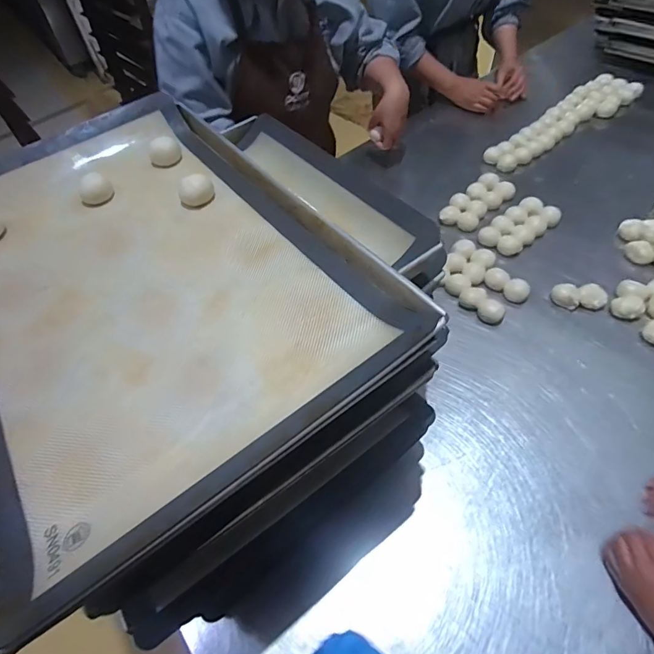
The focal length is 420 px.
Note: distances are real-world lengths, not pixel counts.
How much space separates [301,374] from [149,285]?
0.653ft

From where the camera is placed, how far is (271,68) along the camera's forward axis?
837 mm

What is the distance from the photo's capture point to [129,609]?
0.38 metres

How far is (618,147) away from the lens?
3.500ft

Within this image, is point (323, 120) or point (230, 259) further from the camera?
point (323, 120)

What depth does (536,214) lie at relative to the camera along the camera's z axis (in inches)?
35.70

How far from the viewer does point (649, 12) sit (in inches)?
45.76

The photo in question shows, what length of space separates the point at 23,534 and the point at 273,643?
0.36 meters

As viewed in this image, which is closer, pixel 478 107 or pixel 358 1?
pixel 358 1

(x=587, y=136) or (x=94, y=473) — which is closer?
(x=94, y=473)

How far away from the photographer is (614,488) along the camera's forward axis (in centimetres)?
62.3

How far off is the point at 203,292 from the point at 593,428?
23.79 inches

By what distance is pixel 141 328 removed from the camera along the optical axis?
399 mm

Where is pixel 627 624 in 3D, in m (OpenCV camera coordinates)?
(0.334, 0.332, 0.529)

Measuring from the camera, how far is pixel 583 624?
0.53 meters

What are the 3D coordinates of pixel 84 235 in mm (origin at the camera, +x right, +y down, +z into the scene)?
(-292, -110, 475)

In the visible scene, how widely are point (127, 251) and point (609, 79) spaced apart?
1.38m

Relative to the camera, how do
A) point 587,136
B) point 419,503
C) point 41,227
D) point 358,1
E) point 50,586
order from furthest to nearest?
point 587,136
point 358,1
point 419,503
point 41,227
point 50,586

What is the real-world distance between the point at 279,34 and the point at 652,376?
89.8 centimetres

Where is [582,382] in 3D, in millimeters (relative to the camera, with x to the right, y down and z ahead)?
(398, 85, 712)

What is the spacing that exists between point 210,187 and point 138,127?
187mm

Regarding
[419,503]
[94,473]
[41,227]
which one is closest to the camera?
[94,473]

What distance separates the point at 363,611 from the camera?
55.7 cm
